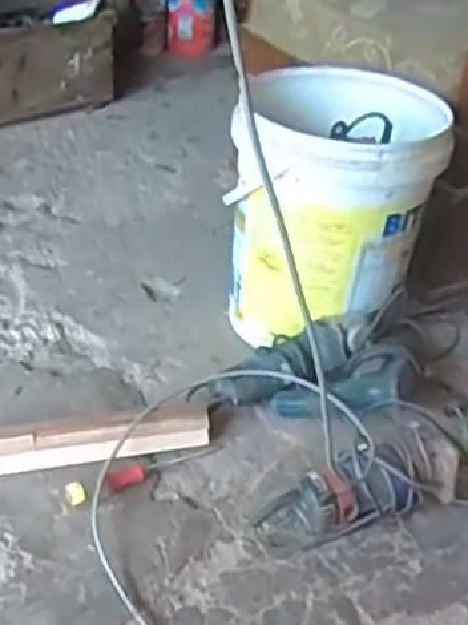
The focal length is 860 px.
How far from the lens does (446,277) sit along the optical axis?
1.558m

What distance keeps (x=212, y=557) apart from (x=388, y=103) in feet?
2.343

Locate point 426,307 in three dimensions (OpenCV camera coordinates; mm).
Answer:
(332, -5, 1526)

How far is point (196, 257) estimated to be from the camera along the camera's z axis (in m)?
1.625

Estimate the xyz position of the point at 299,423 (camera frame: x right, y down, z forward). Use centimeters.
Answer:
(9.3, 15.9, 121.8)

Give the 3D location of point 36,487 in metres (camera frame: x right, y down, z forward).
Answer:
(-0.250, 0.221, 1.059)

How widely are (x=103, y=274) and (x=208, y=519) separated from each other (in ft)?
2.003

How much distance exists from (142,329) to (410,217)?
0.454 metres

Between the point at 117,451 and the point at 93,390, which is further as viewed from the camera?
the point at 93,390

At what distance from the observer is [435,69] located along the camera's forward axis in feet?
4.694

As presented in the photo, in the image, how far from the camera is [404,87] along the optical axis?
131.8 centimetres

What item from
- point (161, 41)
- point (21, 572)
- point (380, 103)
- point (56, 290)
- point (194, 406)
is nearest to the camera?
point (21, 572)

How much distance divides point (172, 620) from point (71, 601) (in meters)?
0.115

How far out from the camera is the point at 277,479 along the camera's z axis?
1122 mm

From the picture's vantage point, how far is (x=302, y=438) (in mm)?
1202

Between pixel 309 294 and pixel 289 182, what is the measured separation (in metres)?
0.180

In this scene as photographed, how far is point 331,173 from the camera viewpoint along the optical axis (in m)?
1.179

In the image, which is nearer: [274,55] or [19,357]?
[19,357]

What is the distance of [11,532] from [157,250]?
759 millimetres

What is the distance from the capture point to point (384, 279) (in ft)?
4.289

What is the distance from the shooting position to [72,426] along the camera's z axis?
110.4 centimetres

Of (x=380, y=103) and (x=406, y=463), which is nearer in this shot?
(x=406, y=463)

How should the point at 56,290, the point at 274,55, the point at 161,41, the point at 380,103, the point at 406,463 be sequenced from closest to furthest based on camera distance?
the point at 406,463 < the point at 380,103 < the point at 56,290 < the point at 274,55 < the point at 161,41
